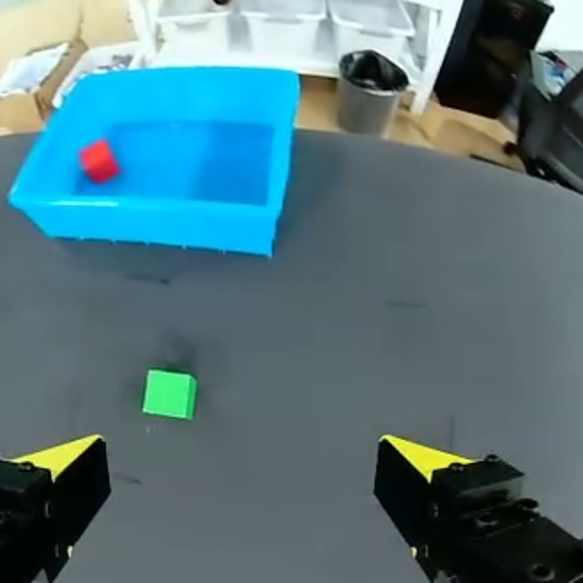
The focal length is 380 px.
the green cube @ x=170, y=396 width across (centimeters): 3.6
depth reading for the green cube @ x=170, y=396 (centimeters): 23.9
